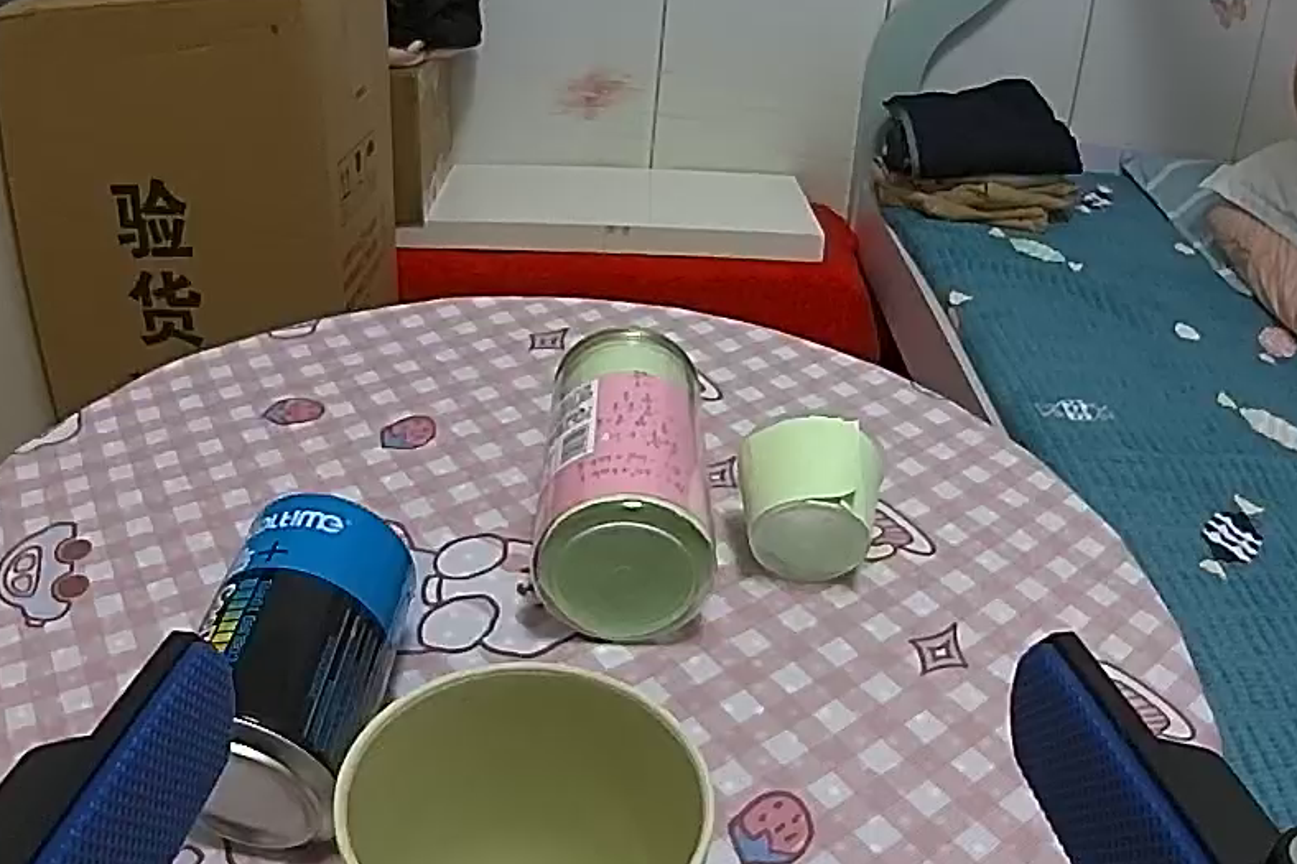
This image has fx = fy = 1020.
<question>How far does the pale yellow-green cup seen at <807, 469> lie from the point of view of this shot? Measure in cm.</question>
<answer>39.2</answer>
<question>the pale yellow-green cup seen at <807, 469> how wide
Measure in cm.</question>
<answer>5.4</answer>
